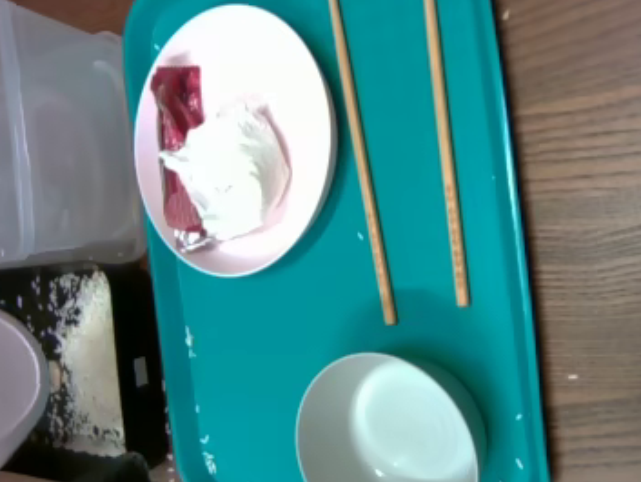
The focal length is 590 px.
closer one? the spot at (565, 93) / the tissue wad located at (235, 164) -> The spot at (565, 93).
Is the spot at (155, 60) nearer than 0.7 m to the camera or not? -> Yes.
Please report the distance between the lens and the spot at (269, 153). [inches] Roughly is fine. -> 16 in.
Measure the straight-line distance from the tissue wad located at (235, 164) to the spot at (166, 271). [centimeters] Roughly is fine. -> 14 cm.
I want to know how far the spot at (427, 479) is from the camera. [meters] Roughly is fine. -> 0.36 m.
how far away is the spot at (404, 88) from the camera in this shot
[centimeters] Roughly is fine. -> 37 cm.
